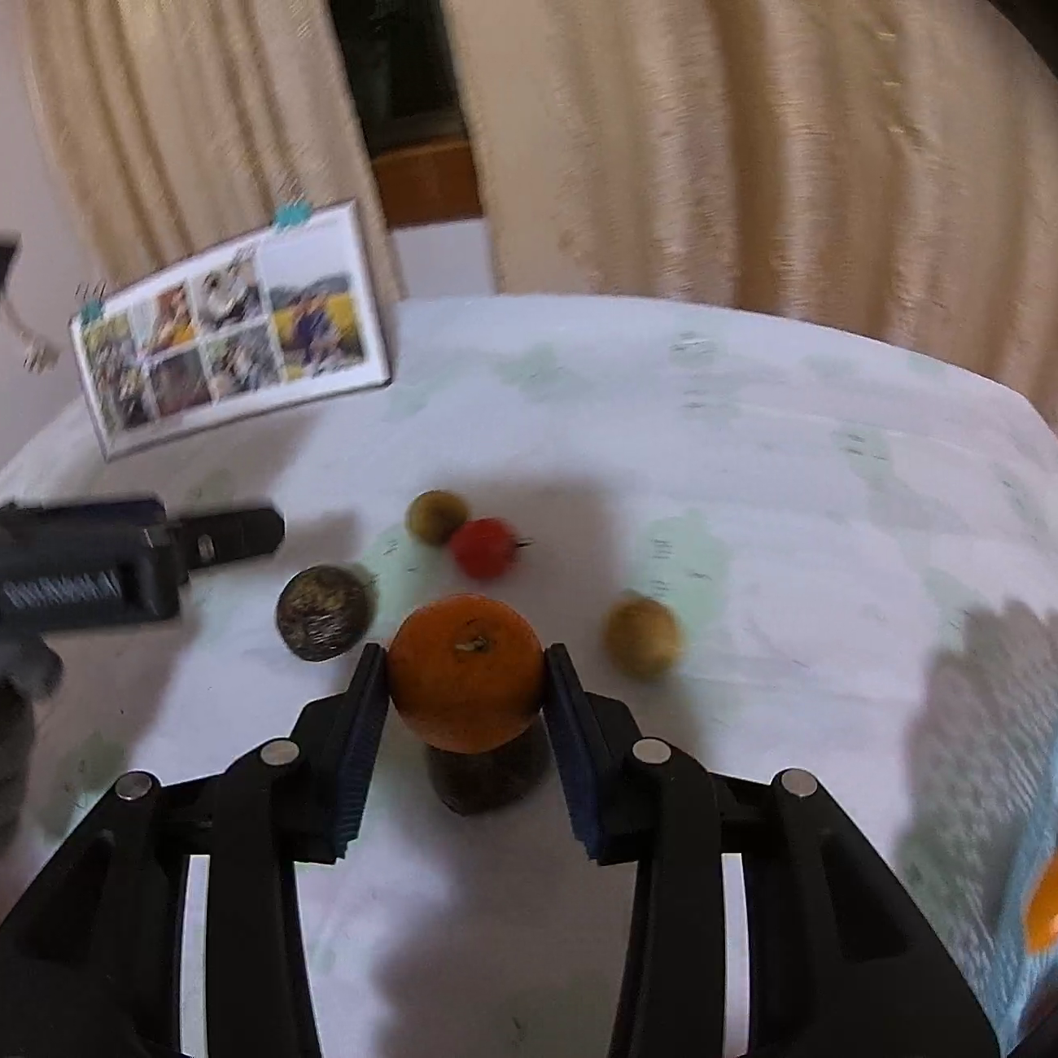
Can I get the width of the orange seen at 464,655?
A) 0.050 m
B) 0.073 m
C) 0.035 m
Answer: C)
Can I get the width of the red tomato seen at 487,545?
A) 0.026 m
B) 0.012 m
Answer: A)
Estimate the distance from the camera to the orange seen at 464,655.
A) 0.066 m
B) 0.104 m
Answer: B)
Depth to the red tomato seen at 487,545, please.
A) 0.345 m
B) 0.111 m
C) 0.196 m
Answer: C)
